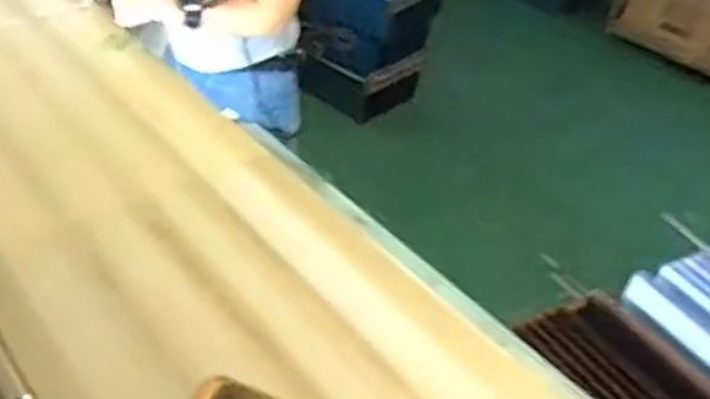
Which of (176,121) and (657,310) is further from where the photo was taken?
(657,310)

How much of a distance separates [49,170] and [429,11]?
6.968 feet

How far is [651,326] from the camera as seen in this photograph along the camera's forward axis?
166.9 centimetres

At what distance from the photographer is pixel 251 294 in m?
0.600

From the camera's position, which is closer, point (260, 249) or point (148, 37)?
point (260, 249)

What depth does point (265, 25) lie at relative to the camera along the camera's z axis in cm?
149.2

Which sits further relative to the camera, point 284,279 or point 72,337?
point 284,279

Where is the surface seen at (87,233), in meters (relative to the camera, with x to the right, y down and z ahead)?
(-0.217, 0.027, 0.614)

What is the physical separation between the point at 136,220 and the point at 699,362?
1311 mm

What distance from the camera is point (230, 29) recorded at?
1497mm

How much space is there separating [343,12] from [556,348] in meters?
1.370

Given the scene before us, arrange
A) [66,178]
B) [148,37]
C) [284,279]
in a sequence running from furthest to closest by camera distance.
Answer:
[148,37]
[66,178]
[284,279]

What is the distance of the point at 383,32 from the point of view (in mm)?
2661

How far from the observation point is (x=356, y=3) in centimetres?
255.7

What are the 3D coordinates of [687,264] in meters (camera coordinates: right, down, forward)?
(0.670, 0.138, 1.734)

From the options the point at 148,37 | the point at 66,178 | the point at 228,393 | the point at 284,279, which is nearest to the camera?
the point at 228,393

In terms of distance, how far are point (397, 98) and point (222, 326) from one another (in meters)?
2.371

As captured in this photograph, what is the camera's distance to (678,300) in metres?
1.684

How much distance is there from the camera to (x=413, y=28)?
8.876 ft

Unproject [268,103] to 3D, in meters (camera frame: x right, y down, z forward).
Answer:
(-0.179, -0.194, 1.595)

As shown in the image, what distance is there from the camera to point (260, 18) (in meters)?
1.485

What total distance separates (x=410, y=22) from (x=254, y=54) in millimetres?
1245

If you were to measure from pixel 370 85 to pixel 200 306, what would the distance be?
2.235m
